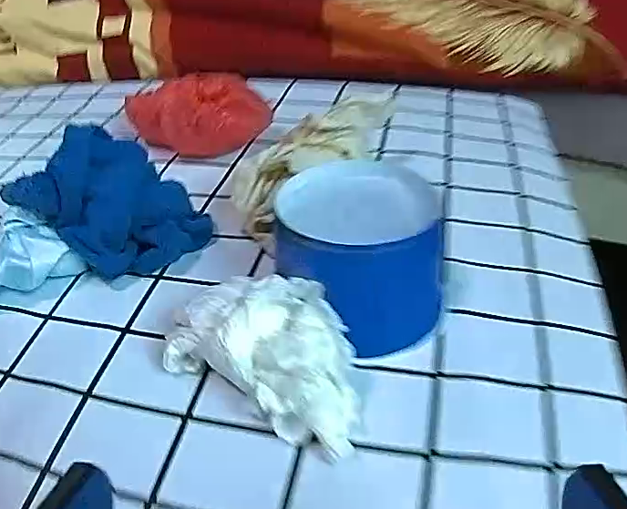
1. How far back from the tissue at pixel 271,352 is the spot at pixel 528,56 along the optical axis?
0.277 meters
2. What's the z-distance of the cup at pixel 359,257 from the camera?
0.202 meters
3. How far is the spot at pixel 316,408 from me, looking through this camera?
0.186 meters
